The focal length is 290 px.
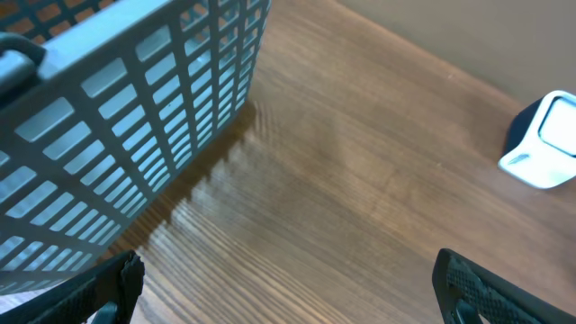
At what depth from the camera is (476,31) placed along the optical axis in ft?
1.704

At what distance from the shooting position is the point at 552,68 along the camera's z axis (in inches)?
19.76

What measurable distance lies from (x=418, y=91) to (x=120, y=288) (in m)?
0.550

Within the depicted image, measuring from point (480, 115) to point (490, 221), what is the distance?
0.660 ft

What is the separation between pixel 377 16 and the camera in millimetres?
590

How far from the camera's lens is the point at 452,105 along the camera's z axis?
0.521 metres

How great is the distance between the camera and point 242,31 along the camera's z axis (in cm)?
26.2

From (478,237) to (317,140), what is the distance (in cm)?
27.0

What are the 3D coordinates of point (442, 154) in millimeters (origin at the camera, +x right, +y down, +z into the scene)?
(249, -13, 471)

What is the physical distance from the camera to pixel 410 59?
559 mm

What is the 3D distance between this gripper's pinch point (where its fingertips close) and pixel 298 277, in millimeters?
279

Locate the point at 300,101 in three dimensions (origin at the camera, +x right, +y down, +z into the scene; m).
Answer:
(0.019, -0.099, 0.472)

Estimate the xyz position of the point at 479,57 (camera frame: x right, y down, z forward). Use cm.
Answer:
(36.2, -20.0, 54.7)

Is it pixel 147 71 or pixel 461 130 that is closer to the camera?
pixel 147 71

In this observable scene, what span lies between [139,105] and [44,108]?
6.5 centimetres

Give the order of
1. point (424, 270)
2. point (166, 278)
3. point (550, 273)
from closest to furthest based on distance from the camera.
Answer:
point (166, 278) → point (424, 270) → point (550, 273)

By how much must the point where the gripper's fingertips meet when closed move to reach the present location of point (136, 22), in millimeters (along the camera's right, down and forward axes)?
(-70, -99, 39)

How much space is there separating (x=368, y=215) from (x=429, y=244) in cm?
9.2

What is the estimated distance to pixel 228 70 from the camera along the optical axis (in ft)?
0.945

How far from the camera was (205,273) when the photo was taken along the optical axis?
0.340 m

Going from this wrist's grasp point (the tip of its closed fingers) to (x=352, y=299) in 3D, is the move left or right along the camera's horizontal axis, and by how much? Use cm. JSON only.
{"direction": "right", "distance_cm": 7.9}

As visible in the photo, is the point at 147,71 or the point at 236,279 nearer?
the point at 147,71

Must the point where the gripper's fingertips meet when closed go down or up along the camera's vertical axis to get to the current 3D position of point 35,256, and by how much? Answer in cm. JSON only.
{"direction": "down", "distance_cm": 3.3}

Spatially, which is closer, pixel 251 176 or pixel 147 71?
pixel 147 71

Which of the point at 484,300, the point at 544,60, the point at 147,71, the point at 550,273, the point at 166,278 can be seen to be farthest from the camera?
the point at 544,60

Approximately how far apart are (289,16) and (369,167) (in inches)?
13.18

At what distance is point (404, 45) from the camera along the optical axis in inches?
22.66
